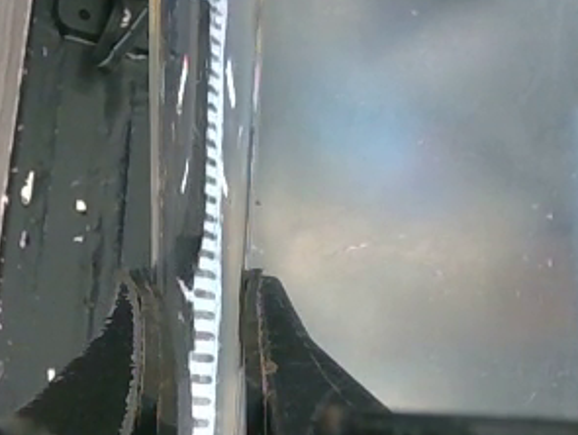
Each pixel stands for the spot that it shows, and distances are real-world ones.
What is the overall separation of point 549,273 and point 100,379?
21.14 inches

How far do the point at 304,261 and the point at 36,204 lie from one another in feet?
0.531

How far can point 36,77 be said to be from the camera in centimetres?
38.7

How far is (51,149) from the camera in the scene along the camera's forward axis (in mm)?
384

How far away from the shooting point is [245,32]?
0.404 feet

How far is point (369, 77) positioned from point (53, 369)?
0.938 ft

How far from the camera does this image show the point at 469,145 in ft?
1.852

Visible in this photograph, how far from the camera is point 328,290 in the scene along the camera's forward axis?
46.3 centimetres

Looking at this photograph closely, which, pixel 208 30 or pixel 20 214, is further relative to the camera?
pixel 20 214

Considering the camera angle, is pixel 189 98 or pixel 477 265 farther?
pixel 477 265

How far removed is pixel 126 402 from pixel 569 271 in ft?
1.842

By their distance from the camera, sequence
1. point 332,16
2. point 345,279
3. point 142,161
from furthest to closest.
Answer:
point 332,16, point 345,279, point 142,161

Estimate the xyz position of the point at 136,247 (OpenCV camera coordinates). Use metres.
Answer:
(-0.080, 0.016, 0.397)

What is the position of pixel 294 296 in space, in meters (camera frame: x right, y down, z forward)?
(0.003, 0.046, 0.449)

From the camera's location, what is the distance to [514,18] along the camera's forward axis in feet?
2.072

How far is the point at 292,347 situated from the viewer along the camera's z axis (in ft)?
0.339

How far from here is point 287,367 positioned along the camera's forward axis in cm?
9.6

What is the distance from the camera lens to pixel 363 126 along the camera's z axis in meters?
0.510

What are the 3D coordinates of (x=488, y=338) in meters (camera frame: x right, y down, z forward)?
(0.133, 0.081, 0.531)

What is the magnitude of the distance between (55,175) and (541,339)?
36.1cm

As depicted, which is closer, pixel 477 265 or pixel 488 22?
pixel 477 265

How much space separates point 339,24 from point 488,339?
0.768 ft

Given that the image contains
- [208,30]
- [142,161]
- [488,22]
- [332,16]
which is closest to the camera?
[208,30]
